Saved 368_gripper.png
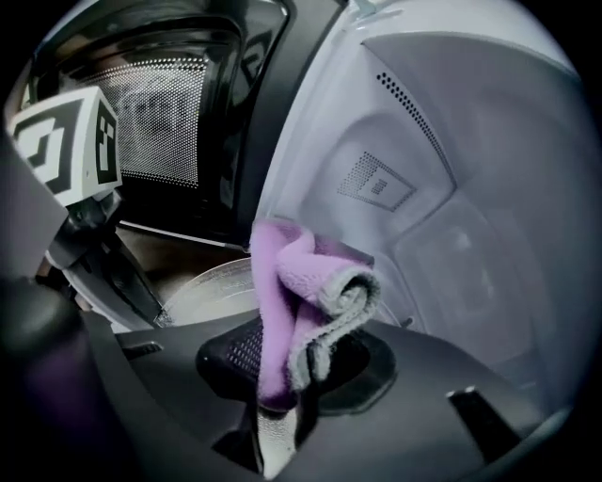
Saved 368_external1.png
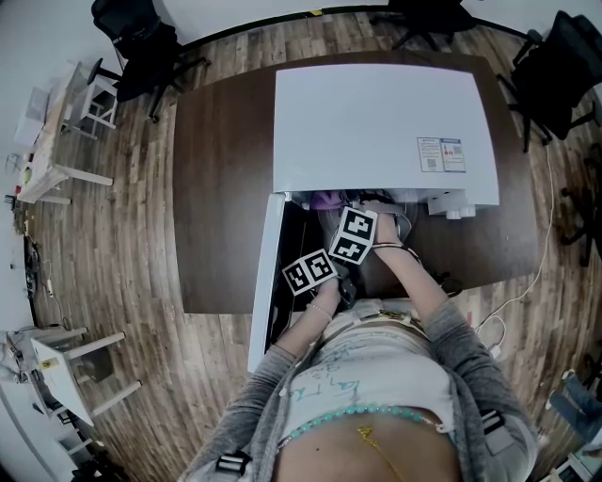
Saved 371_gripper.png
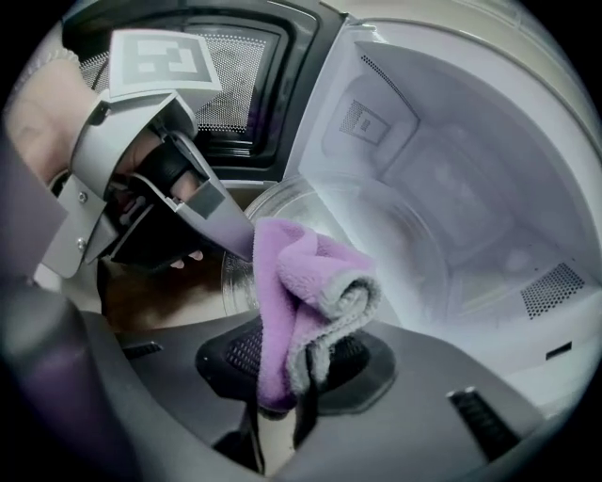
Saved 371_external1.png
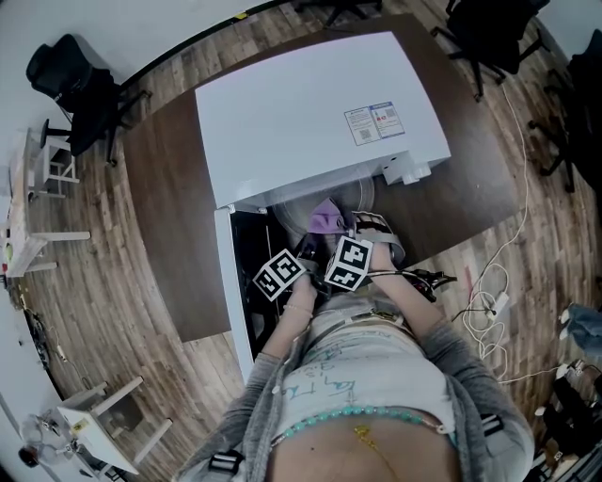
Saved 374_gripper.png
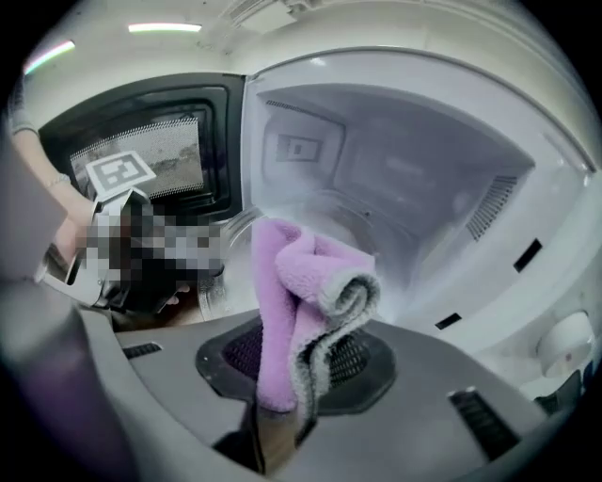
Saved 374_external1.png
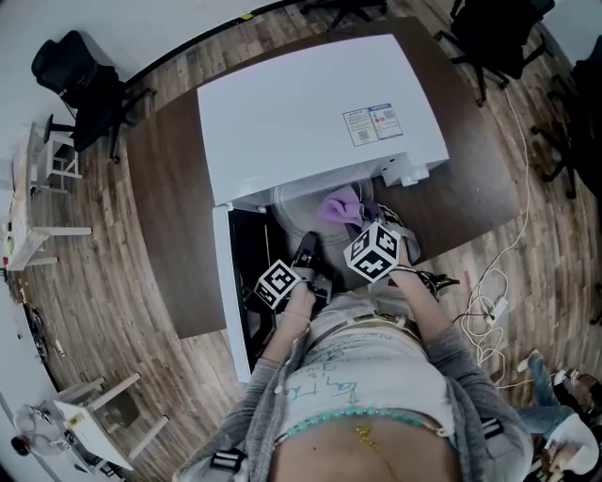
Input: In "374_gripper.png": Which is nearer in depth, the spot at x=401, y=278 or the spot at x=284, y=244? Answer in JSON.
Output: {"estimate": "spot at x=284, y=244"}
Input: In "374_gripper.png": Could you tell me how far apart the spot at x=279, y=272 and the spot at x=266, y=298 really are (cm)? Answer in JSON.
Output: {"estimate_cm": 1.7}
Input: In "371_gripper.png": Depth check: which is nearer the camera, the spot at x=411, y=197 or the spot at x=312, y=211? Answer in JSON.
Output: {"estimate": "spot at x=312, y=211"}
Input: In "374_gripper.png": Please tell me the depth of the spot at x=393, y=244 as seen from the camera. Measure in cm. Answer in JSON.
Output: {"estimate_cm": 23.4}
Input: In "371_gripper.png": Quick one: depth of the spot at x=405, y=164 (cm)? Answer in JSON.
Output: {"estimate_cm": 27.6}
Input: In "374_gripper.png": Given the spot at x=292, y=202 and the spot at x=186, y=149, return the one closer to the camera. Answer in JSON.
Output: {"estimate": "spot at x=186, y=149"}
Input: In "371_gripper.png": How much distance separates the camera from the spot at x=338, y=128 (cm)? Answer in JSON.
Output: {"estimate_cm": 19.1}
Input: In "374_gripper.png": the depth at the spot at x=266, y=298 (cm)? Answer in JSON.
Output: {"estimate_cm": 7.8}
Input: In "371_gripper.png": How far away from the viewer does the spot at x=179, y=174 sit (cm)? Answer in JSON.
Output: {"estimate_cm": 6.3}
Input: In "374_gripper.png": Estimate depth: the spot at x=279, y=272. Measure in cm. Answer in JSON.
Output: {"estimate_cm": 8.2}
